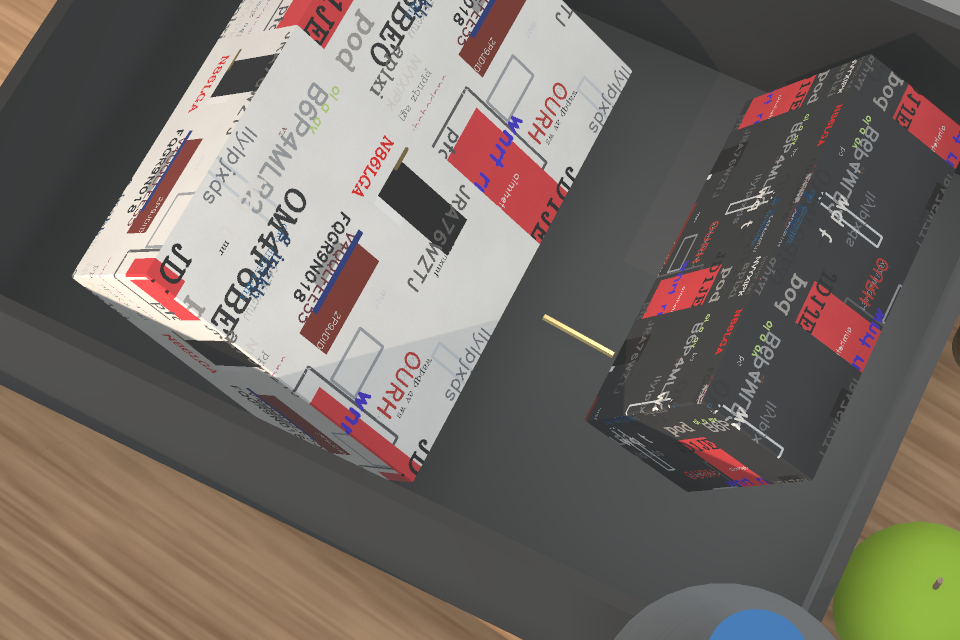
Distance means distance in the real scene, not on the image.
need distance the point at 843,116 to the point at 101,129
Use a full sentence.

The actual distance between the point at 843,116 and the point at 101,129 is close to 35 cm.

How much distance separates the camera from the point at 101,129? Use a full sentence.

Judging by eye, the point at 101,129 is 100 cm from the camera.

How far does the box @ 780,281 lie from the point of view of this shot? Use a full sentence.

The depth of the box @ 780,281 is 87 cm.

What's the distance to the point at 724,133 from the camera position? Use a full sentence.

Relative to the camera, the point at 724,133 sits at a depth of 102 cm.

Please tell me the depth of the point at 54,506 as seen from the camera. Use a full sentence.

Relative to the camera, the point at 54,506 sits at a depth of 95 cm.

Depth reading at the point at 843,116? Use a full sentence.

Along the camera's viewing axis, the point at 843,116 is 89 cm out.

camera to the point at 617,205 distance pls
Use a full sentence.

The distance from the camera to the point at 617,205 comes out to 100 cm.

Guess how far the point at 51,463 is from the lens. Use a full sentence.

The depth of the point at 51,463 is 96 cm.

